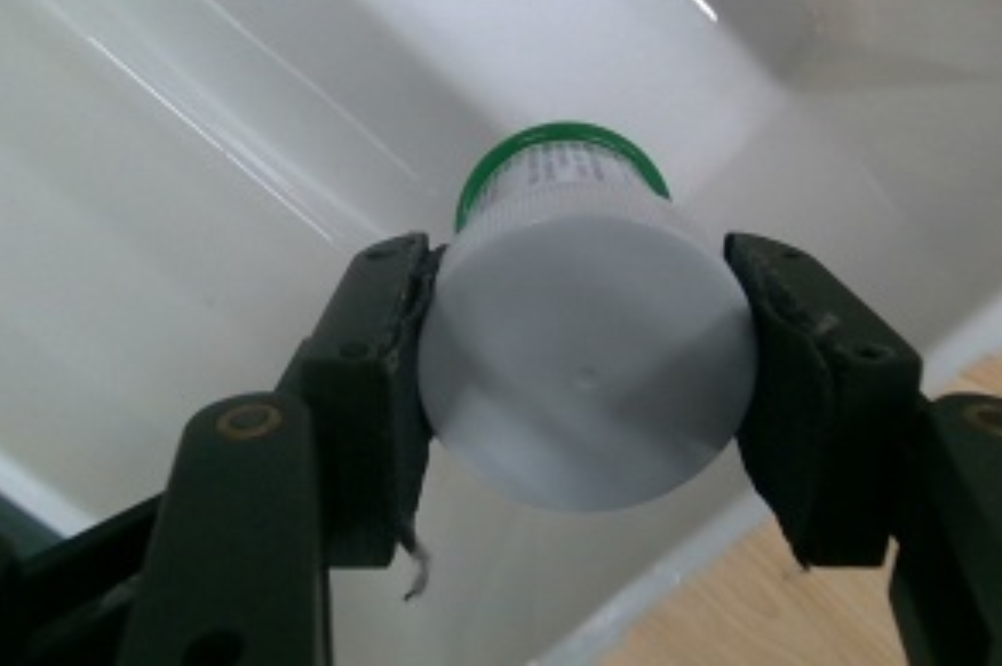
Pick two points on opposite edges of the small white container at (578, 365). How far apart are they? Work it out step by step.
True size ~ 3.7 cm
Opposite edges: (438, 285), (755, 361)
Size in pixels = sqrt((755 - 438)**2 + (361 - 285)**2) = 326 px
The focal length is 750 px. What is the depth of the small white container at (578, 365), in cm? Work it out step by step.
Depth = focal length * true size / size in pixels = 750 * 3.7 / 326 = 8.5 cm
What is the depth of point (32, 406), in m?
0.14
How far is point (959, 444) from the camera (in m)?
0.07
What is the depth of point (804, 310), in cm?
8.0
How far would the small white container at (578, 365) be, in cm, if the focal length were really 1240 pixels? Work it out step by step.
Depth = focal length * true size / size in pixels = 1240 * 3.7 / 326 = 14.1 cm
